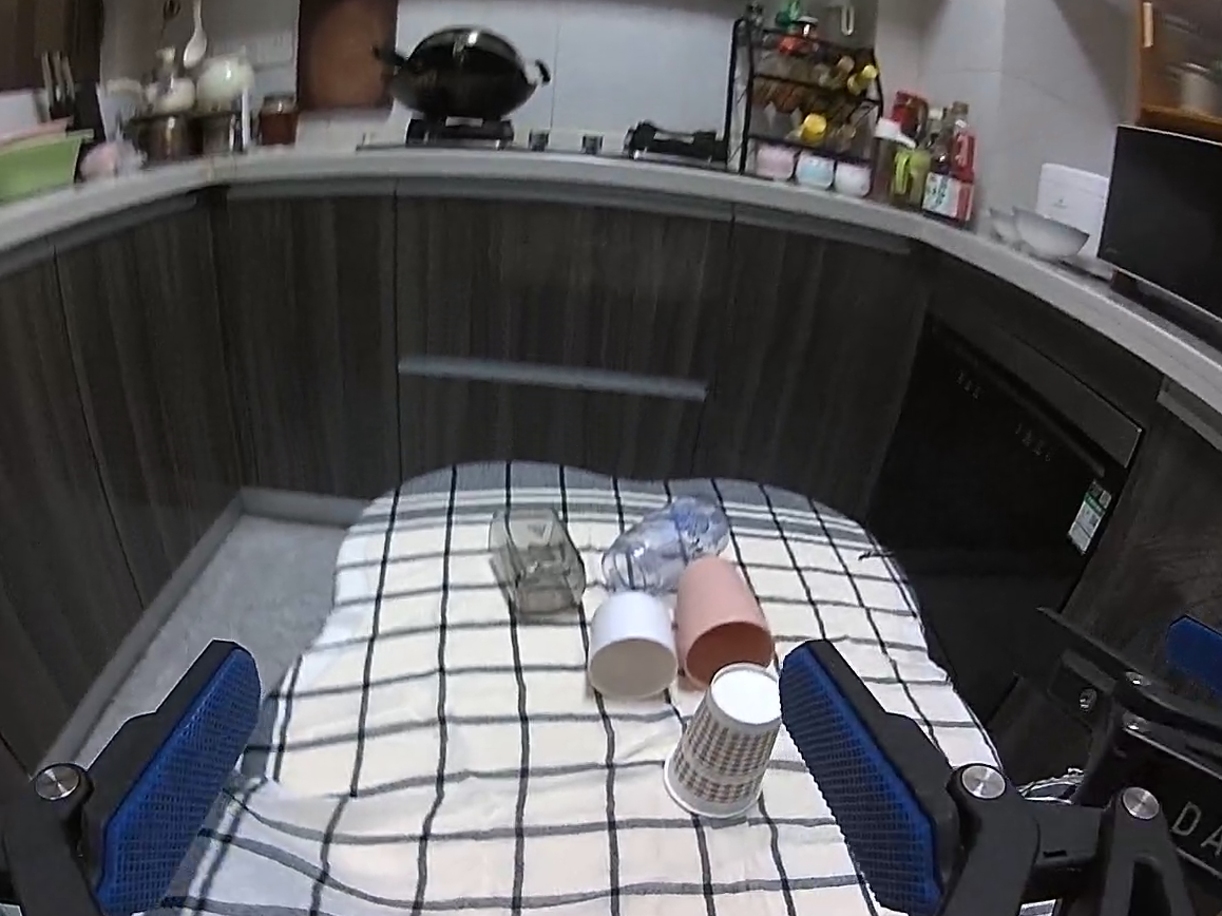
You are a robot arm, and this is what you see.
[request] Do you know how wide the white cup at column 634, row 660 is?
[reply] I'd put it at 6.1 centimeters.
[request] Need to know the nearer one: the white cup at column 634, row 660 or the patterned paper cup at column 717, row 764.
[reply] It looks like the patterned paper cup is nearer.
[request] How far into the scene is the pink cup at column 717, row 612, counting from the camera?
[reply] About 47.3 centimeters.
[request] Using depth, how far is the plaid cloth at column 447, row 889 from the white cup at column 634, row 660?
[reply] My estimate is 21.5 centimeters.
